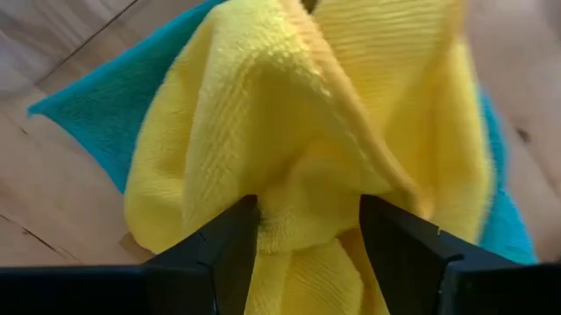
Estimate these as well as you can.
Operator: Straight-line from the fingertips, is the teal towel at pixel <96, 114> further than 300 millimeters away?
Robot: no
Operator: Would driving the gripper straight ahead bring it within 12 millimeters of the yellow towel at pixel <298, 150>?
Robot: no
